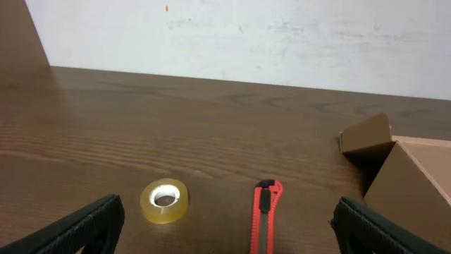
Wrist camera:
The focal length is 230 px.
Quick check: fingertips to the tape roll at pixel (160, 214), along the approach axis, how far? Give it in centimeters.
11.9
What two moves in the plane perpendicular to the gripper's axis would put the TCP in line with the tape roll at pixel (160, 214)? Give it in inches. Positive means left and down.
3.0, 5.2
